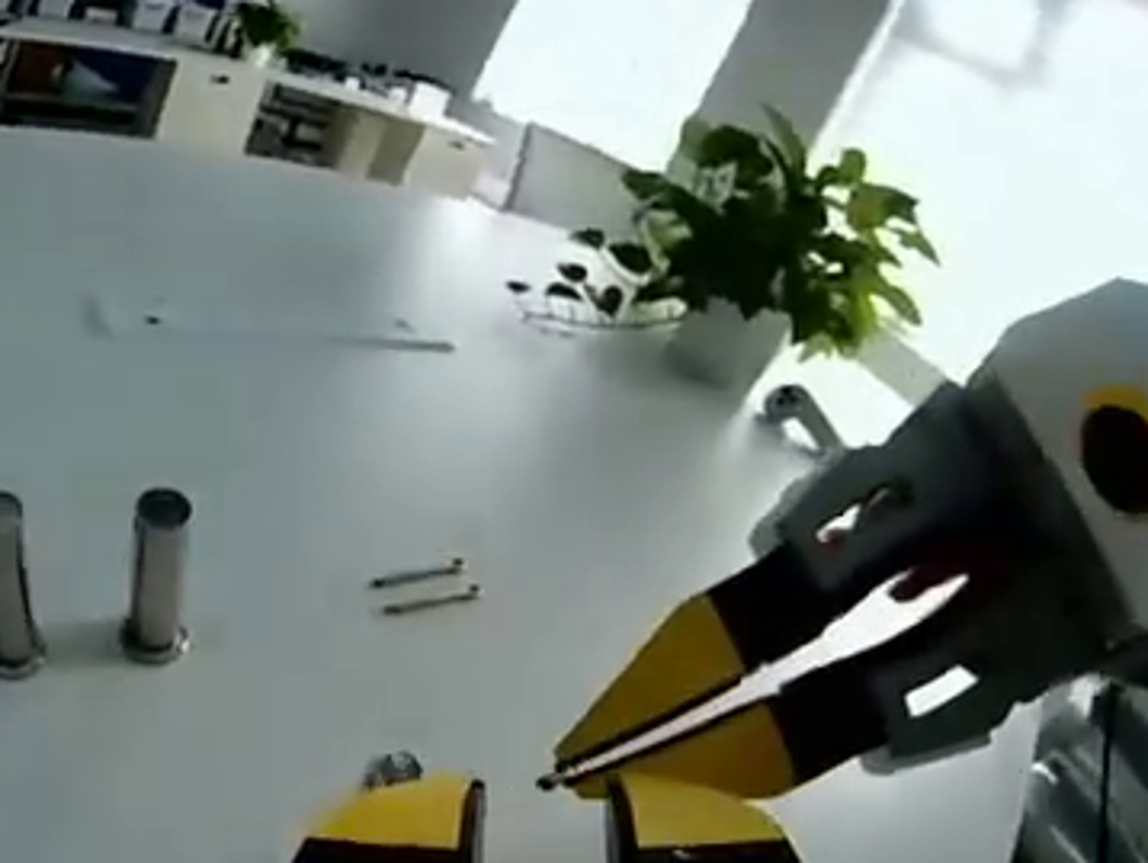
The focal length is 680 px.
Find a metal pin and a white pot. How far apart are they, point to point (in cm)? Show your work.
Metal pin: pixel (11, 643), depth: about 16.9 cm
White pot: pixel (723, 351), depth: about 81.6 cm
Offset across the image: about 46.2 cm
Depth offset = 81.6 - 16.9 = 64.7 cm
Straight-line distance = sqrt(offset across the image^2 + depth offset^2) = sqrt(46.2^2 + 64.7^2) = 79.5 cm
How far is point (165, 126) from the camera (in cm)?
213.6
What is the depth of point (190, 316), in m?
0.42
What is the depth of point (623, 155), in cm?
327.0
